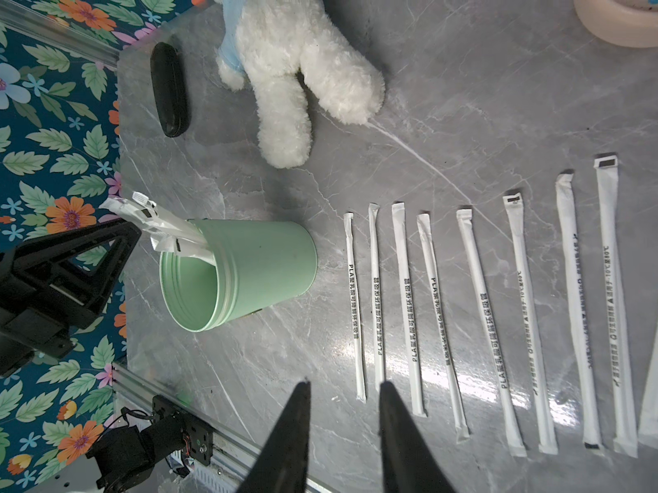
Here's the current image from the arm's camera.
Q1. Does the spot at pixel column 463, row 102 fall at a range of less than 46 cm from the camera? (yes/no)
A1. yes

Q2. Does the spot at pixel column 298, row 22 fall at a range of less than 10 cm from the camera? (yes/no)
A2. no

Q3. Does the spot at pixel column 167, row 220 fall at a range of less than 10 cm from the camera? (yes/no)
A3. no

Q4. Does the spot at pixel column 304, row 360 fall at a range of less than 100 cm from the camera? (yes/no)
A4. yes

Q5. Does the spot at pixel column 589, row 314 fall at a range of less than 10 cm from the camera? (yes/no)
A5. no

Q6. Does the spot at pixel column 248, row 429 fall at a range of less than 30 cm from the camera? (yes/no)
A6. no

